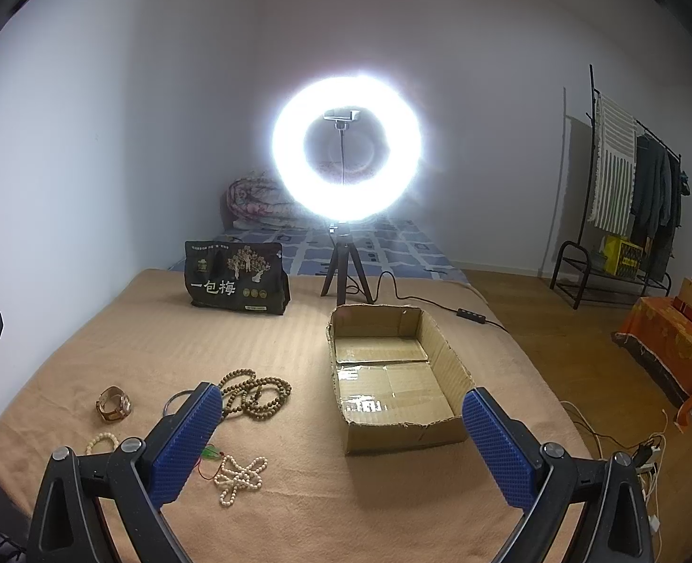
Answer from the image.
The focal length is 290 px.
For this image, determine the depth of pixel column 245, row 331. Along the camera's viewing axis, pixel column 245, row 331 is 523 mm out.
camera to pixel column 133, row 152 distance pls In camera coordinates, pixel column 133, row 152 has a depth of 601 mm.
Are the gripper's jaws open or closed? Open
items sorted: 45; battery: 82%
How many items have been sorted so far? 45 items
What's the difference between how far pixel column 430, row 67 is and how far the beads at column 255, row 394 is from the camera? Depth-wise, pixel column 430, row 67 exceeds the beads at column 255, row 394 by 1016 mm.
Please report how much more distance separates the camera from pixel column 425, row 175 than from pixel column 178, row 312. From the camera, pixel column 425, row 175 is more distant than pixel column 178, row 312 by 1118 mm.
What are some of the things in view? Ring light, open box, black bag, bead strings, clothes rack
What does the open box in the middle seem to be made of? Cardboard
